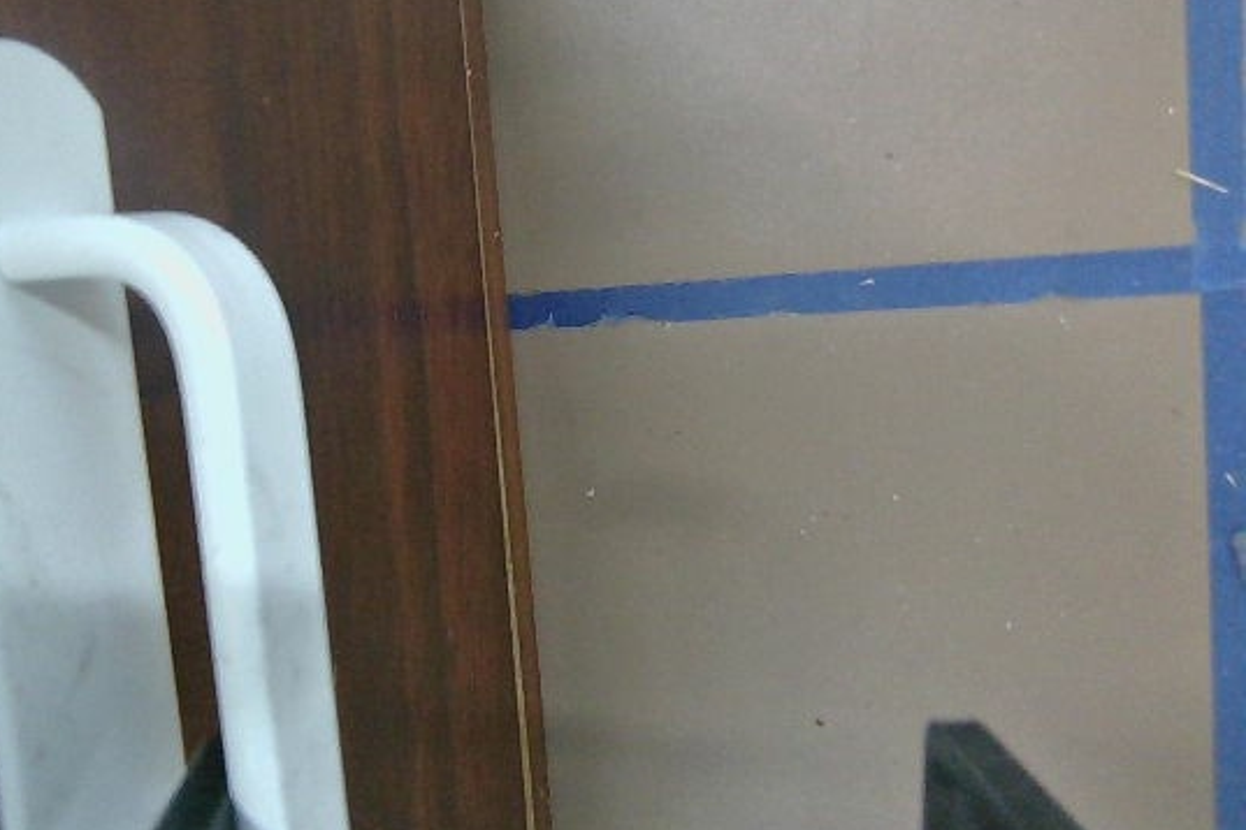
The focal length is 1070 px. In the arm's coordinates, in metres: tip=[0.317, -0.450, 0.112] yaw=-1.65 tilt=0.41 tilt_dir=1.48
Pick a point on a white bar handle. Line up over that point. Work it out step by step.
White bar handle: pixel (263, 566)
Going straight down, the gripper lands at: (745, 553)
Gap right in the image: about -0.021 m
Gap up in the image: about 0.039 m
Image right, in the arm's axes = (cos(yaw), sin(yaw)) = (cos(-1.65), sin(-1.65)) = (-0.079, -0.997)
Image up, in the arm's axes = (-sin(yaw), cos(yaw)) = (0.997, -0.079)
Move = gap right * image right + gap up * image up = -0.021 * (-0.079, -0.997) + 0.039 * (0.997, -0.079) = (0.041, 0.018) m
Target = tip + move = (0.317, -0.450) + (0.041, 0.018) = (0.358, -0.432) m
Distance to move = sqrt(0.041^2 + 0.018^2) = 0.045 m
Lined up before moving (within 0.02 m)? 0.045 >= 0.02, so no
